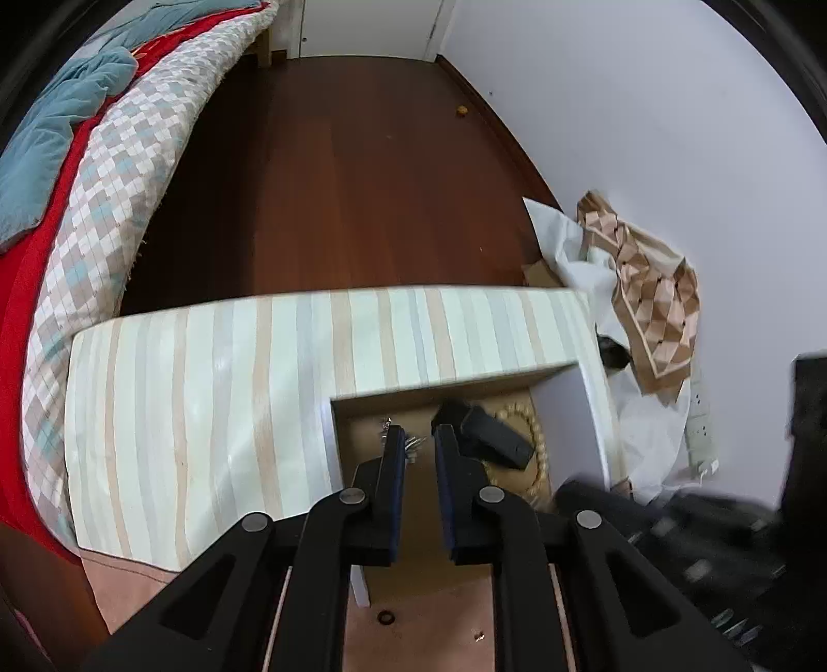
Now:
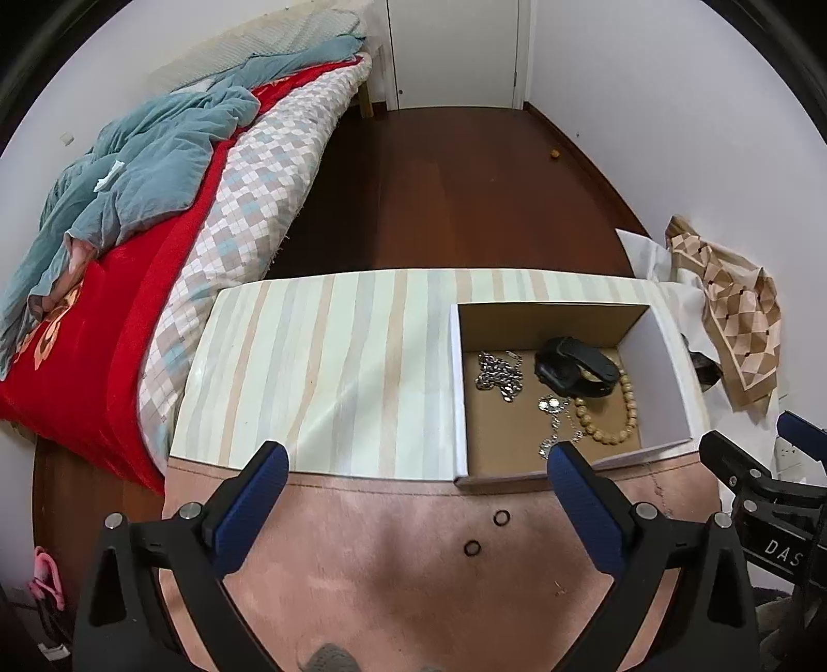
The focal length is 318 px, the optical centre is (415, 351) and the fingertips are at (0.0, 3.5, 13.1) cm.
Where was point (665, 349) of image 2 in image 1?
[588, 409]
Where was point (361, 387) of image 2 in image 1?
[234, 478]
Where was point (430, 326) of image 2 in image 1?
[302, 386]
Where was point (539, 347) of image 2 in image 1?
[438, 404]
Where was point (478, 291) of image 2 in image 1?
[360, 333]
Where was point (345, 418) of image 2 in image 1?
[226, 514]
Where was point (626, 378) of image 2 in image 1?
[538, 427]
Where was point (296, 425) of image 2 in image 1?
[180, 515]
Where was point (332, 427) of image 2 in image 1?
[216, 524]
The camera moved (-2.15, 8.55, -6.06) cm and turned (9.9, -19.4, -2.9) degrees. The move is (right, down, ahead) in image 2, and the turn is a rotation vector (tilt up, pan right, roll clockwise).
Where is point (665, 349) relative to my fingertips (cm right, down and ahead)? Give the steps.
In image 1: (588, 409)
Lens distortion: too large to triangulate
Estimated depth: about 19.8 cm
Right of the camera: about 20.1 cm
Down from the camera: about -0.2 cm
Offset = (right, down, depth) - fingertips = (20.1, -0.2, 19.8) - (0.0, 3.5, 13.1) = (20.1, -3.7, 6.7) cm
Would the fingertips close on that exact spot? no
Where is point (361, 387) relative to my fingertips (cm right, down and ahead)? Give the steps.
In image 1: (234, 478)
Lens distortion: too large to triangulate
Estimated depth: about 26.2 cm
Right of the camera: about -4.6 cm
Down from the camera: about 3.1 cm
Offset = (right, down, depth) - fingertips = (-4.6, 3.1, 26.2) - (0.0, 3.5, 13.1) = (-4.6, -0.4, 13.1) cm
Would the fingertips close on that exact spot? no
